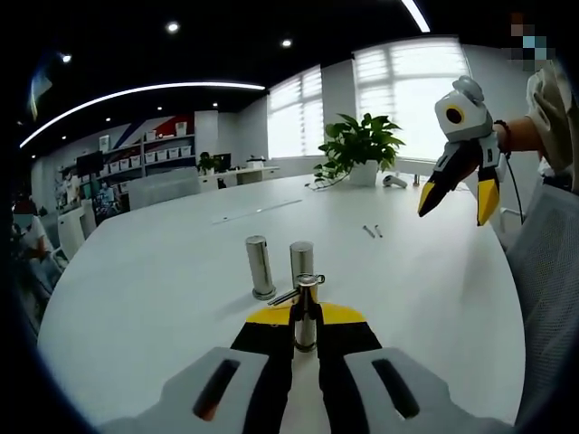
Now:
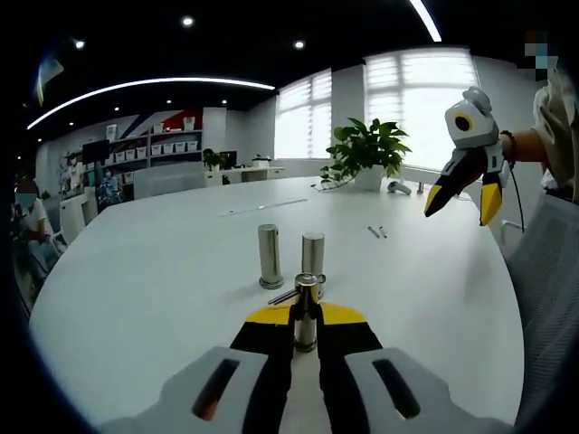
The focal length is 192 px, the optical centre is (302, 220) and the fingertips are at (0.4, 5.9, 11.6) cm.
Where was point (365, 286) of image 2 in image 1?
[361, 290]
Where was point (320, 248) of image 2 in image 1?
[309, 259]
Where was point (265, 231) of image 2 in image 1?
[253, 244]
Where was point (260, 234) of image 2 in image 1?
[248, 247]
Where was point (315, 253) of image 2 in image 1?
[304, 264]
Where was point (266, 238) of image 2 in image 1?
[255, 250]
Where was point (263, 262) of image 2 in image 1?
[254, 274]
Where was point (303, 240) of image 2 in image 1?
[291, 253]
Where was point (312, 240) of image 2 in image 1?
[301, 251]
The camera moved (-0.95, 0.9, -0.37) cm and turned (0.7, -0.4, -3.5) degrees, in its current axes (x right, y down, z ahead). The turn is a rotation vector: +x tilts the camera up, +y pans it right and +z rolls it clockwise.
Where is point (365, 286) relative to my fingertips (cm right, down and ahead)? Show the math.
In image 1: (361, 290)
Lens distortion: small
With the camera's turn undone = (361, 290) rotated by (-0.7, 0.4, 3.5) degrees = (358, 296)
Disparity in y = 296 - 286 = 10 px
Pixels from centre = 296 - 220 = 76 px
Depth = (focal length * move down - pixels from centre * move ahead) / disparity = (192 * 0.9 - 76 * (-0.37)) / 10 = (172.8 - (-28.12)) / 10 = 200.92 / 10 = 20.1 cm
Right of the camera ≈ 7.2 cm
Down from the camera ≈ 7.4 cm
From the fingertips = (right, down, depth) - fingertips = (7.2, 7.4, 20.1) - (0.4, 5.9, 11.6) = (6.8, 1.5, 8.5) cm
Between the fingers? no
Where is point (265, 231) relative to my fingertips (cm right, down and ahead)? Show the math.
In image 1: (253, 244)
Lens distortion: small
With the camera's turn undone = (253, 244) rotated by (-0.7, 0.4, 3.5) degrees = (253, 243)
Disparity in x = 253 - 265 = -12 px
Pixels from centre = 253 - 302 = -49 px
Depth = (focal length * move right - pixels from centre * move ahead) / disparity = (192 * (-0.95) - (-49) * (-0.37)) / (-12) = (-182.4 - 18.13) / (-12) = -200.53 / (-12) = 16.7 cm
Right of the camera = (x - centre x) * depth / focal length = (265 - 302) * 16.7 / 192 = -3.2 cm
Down from the camera = (y - centre y) * depth / focal length = (231 - 220) * 16.7 / 192 = 1.0 cm
From the fingertips = (right, down, depth) - fingertips = (-3.2, 1.0, 16.7) - (0.4, 5.9, 11.6) = (-3.6, -4.9, 5.1) cm
Between the fingers? no
